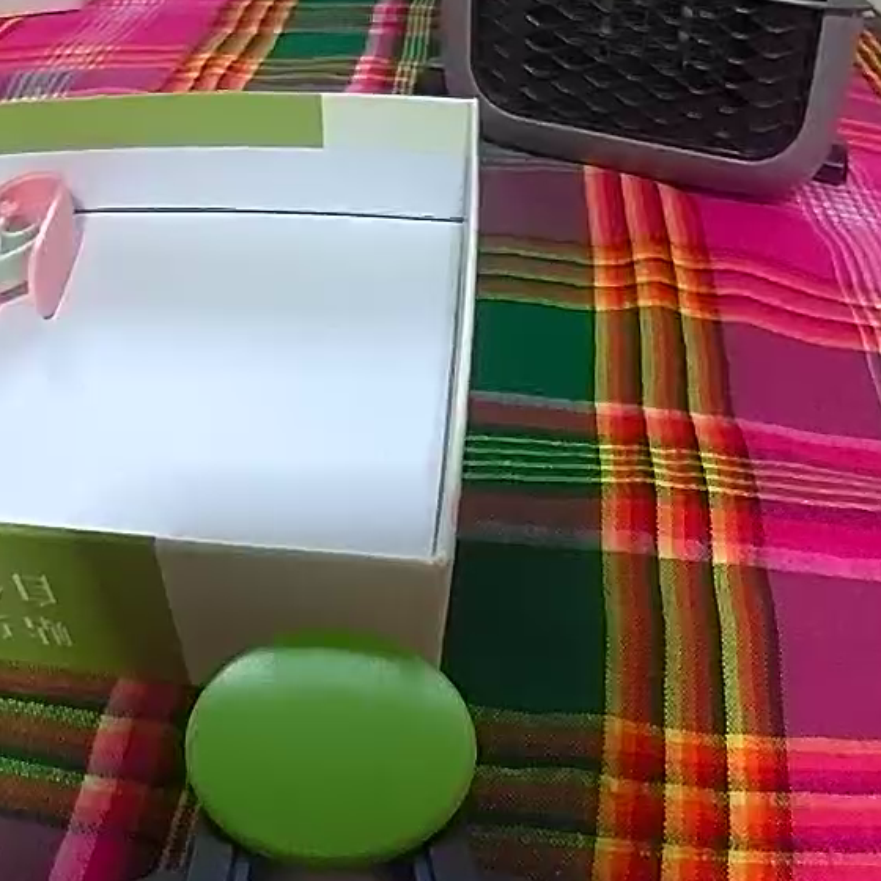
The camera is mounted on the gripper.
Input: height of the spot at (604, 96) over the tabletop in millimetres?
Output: 29
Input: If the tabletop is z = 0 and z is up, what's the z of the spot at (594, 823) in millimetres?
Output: 0
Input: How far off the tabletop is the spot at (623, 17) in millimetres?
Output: 52
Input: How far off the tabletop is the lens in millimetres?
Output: 127
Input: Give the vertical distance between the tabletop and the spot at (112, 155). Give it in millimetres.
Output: 20
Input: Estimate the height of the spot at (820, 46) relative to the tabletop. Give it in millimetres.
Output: 56
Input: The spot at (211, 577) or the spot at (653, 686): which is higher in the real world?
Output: spot at (211, 577)
